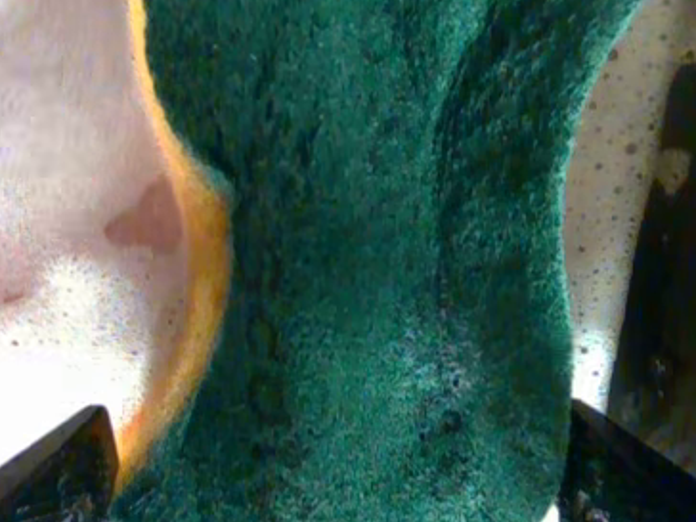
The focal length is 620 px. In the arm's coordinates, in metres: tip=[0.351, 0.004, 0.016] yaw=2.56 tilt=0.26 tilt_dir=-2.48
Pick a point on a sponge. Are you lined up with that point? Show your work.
Sponge: at (389, 8)
Spot straight below the gripper: (332, 436)
Offset right in the image: about 0.006 m
Offset up in the image: about 0.062 m
Image right, in the arm's axes = (cos(yaw), sin(yaw)) = (cos(2.56), sin(2.56)) = (-0.836, 0.549)
Image up, in the arm's axes = (-sin(yaw), cos(yaw)) = (-0.549, -0.836)
Move = offset right * image right + offset up * image up = 0.006 * (-0.836, 0.549) + 0.062 * (-0.549, -0.836) = (-0.039, -0.049) m
Goal = tip + move = (0.351, 0.004) + (-0.039, -0.049) = (0.312, -0.045) m
Length of the move = sqrt((-0.039)^2 + (-0.049)^2) = 0.063 m
Lined up (within 0.02 m)? 0.063 >= 0.02, so no
